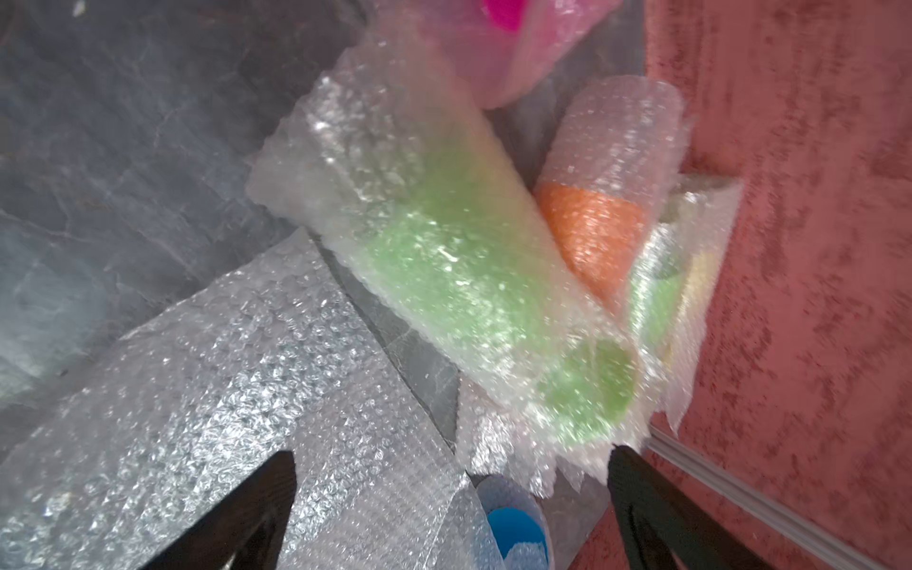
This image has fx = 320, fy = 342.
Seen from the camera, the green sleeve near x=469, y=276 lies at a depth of 14 centimeters.
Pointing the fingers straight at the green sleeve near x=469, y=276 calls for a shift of 1 centimeter to the right and 3 centimeters up.
